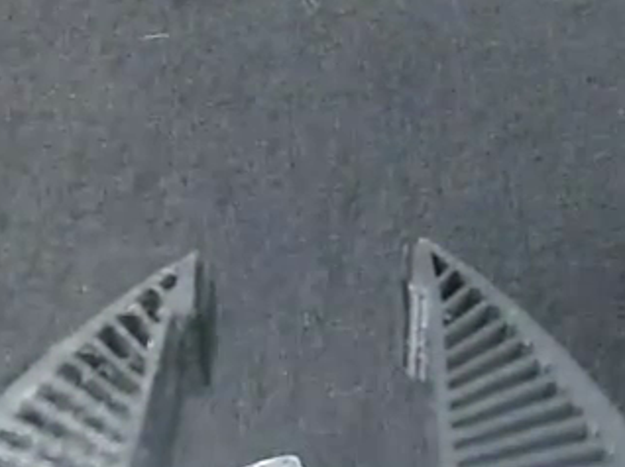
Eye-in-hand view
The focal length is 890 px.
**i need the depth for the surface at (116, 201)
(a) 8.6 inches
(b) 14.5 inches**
a

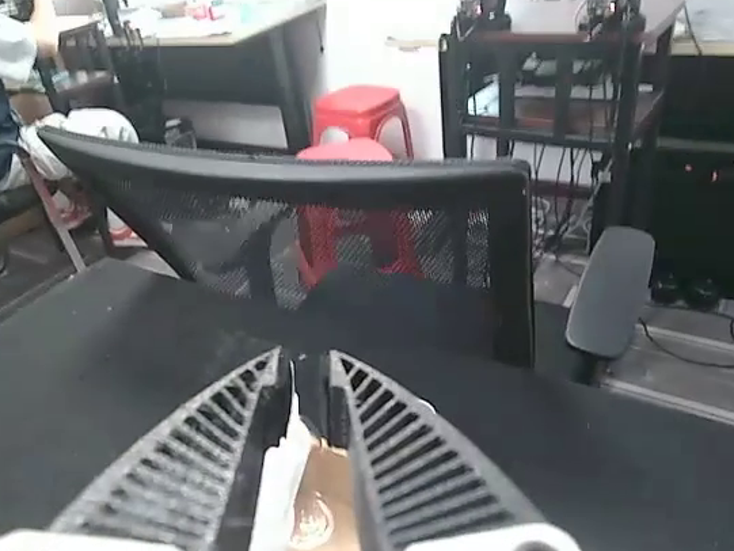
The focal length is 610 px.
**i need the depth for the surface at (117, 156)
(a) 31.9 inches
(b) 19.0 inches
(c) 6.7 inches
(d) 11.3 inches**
b

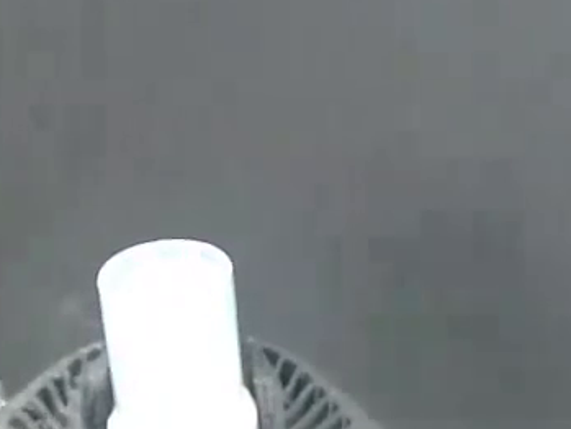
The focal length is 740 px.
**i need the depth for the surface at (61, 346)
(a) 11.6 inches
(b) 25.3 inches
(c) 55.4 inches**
a

